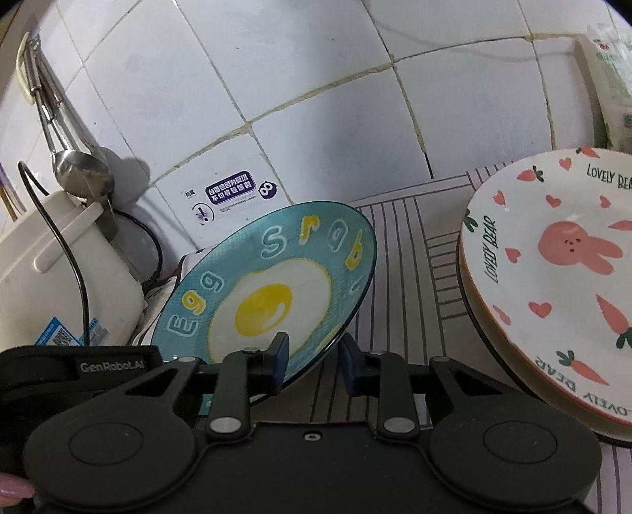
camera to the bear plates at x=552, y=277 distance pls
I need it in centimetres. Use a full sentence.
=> The camera sees the bear plates at x=552, y=277 at a depth of 11.5 centimetres.
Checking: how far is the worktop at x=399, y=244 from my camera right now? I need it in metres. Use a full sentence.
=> Along the camera's viewing axis, the worktop at x=399, y=244 is 0.223 metres out.
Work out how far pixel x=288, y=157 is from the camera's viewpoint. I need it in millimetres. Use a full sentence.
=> From the viewpoint of this photo, pixel x=288, y=157 is 287 millimetres away.
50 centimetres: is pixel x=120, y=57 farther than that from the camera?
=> no
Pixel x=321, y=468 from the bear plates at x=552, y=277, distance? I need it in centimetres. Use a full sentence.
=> The estimated distance from the bear plates at x=552, y=277 to pixel x=321, y=468 is 14.5 centimetres.
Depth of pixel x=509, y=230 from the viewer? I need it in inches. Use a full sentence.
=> Relative to the camera, pixel x=509, y=230 sits at a depth of 5.7 inches.
